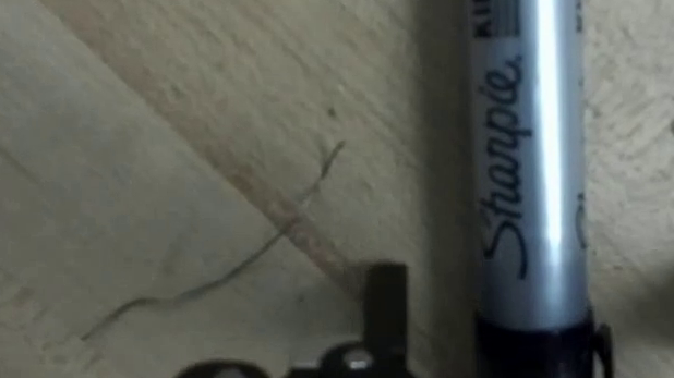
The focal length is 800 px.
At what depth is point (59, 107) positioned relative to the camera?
16.3 centimetres

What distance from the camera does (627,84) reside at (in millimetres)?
155

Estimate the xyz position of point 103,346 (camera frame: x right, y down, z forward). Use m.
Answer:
(-0.049, 0.033, 0.172)

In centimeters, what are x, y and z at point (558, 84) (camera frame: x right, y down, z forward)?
(3.8, -1.8, 13.6)

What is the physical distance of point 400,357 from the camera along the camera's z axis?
0.125 m

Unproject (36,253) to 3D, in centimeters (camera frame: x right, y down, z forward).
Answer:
(-6.0, 1.3, 16.9)

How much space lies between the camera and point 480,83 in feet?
0.464

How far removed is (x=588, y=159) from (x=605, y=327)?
0.117 feet

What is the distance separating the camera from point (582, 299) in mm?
145

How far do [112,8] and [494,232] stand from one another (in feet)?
0.275

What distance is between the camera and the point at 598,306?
0.538 feet

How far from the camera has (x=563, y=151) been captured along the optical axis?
0.454ft

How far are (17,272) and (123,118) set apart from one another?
0.039 m

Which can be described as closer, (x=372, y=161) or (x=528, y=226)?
(x=528, y=226)

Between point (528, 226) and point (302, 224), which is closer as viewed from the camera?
point (528, 226)

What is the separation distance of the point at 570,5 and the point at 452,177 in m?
0.042

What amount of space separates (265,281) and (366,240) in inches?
0.90

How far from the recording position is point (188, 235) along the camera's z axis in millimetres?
166

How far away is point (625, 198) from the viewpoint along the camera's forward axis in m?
0.159
